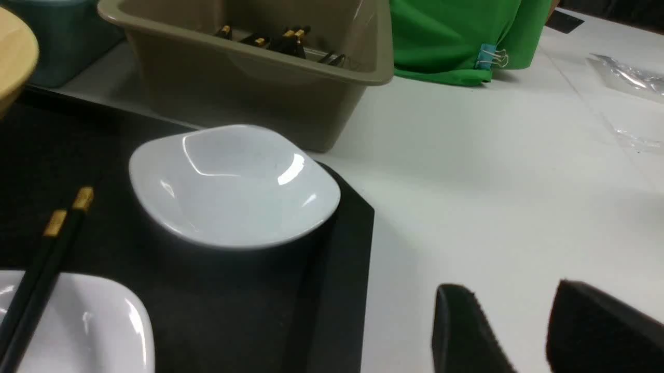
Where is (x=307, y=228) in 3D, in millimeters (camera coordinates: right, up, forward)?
(-21, -20, 288)

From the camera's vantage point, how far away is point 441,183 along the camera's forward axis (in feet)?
1.37

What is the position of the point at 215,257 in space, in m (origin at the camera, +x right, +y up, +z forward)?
(-0.078, -0.039, 0.291)

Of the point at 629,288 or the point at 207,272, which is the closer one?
the point at 207,272

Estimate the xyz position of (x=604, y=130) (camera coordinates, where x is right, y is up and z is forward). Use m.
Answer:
(0.332, 0.082, 0.599)

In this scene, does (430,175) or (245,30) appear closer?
(430,175)

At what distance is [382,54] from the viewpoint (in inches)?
15.48

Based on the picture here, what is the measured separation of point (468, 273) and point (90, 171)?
0.902 feet

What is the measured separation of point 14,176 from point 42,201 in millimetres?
34

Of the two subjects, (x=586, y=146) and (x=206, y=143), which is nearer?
(x=206, y=143)

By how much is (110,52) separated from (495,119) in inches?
16.71

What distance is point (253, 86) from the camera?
14.55 inches

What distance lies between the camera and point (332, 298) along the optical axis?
0.848 ft

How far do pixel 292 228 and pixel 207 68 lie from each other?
0.15m

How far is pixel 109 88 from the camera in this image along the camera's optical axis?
42.4cm

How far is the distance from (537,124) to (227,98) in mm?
377

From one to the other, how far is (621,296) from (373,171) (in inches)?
8.35

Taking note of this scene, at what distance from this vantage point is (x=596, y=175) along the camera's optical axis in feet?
1.63

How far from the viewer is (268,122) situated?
15.69 inches

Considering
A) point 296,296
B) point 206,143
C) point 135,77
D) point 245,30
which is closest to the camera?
point 296,296

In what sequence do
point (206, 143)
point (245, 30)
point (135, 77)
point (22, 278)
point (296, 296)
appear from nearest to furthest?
point (22, 278) → point (296, 296) → point (206, 143) → point (135, 77) → point (245, 30)

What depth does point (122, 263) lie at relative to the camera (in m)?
0.27

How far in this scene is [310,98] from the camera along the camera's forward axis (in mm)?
370
